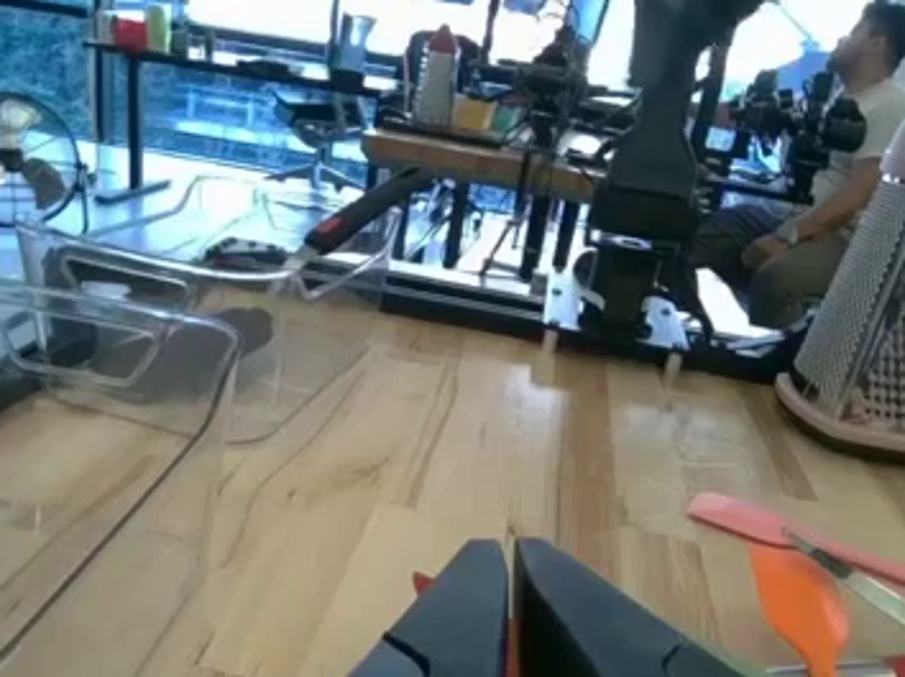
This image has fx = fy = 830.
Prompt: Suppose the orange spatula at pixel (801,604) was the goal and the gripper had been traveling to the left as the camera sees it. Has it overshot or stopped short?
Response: overshot

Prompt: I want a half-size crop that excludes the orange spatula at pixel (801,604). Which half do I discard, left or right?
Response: right

